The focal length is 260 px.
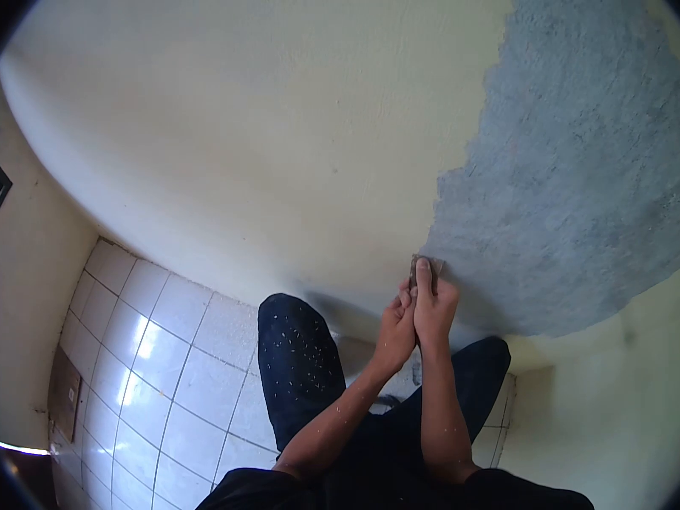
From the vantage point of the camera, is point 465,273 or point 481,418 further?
point 481,418

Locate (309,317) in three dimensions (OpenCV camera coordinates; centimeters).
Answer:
(-7.3, 14.6, 60.1)

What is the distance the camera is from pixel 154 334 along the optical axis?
1.050 m

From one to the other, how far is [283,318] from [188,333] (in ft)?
2.695

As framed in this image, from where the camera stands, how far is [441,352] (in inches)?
13.71

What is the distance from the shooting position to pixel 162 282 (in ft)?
3.901

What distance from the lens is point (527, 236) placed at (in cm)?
26.6

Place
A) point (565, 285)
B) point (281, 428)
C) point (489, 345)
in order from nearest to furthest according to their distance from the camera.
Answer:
point (565, 285) → point (281, 428) → point (489, 345)

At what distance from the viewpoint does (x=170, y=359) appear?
100.4 centimetres

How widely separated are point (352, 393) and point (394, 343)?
0.101 metres

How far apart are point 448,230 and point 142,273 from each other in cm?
155.7

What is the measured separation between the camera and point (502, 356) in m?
0.556

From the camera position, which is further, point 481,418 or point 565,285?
point 481,418

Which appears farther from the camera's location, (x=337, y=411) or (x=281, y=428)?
(x=281, y=428)

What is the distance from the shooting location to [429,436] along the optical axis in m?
0.337

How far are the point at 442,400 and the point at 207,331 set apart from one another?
42.73 inches

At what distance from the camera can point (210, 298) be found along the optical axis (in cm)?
116.0

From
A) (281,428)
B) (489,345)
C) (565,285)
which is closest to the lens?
(565,285)

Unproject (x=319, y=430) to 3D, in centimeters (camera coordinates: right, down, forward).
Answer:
(-3.4, 27.3, 34.1)

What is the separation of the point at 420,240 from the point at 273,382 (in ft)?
1.321

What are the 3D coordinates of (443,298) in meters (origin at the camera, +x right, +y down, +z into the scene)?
(0.150, 0.063, 0.357)

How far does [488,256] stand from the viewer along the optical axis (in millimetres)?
328

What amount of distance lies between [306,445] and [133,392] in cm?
121.6
